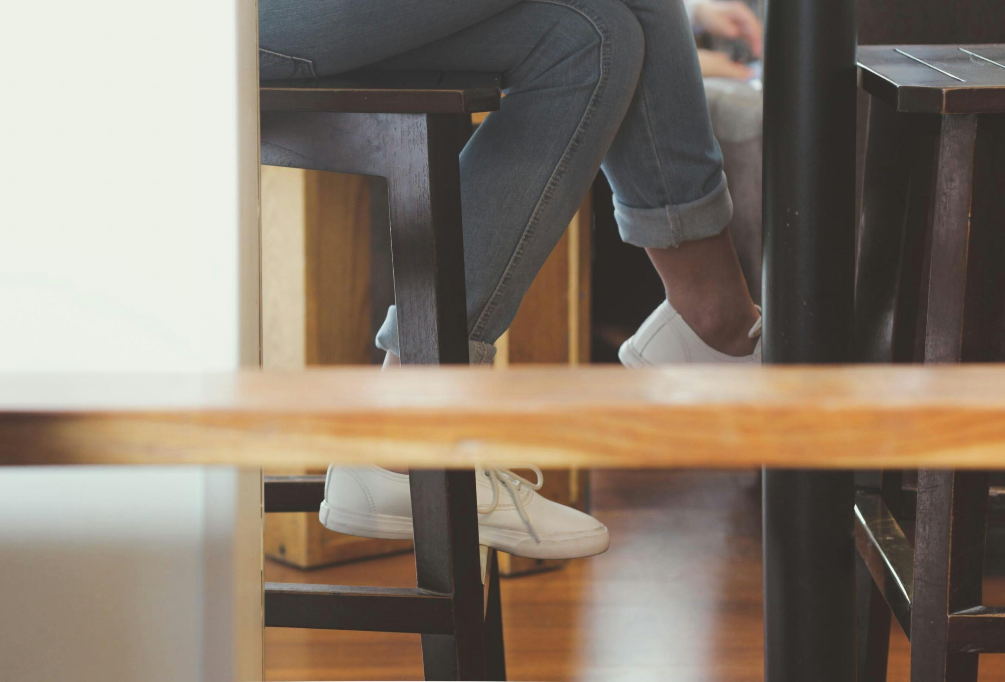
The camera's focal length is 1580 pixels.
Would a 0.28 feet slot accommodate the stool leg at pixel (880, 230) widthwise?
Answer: Yes
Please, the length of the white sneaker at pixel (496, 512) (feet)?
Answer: 0.8
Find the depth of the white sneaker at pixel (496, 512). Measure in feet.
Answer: 4.7
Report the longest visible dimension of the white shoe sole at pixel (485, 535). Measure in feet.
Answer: 0.9
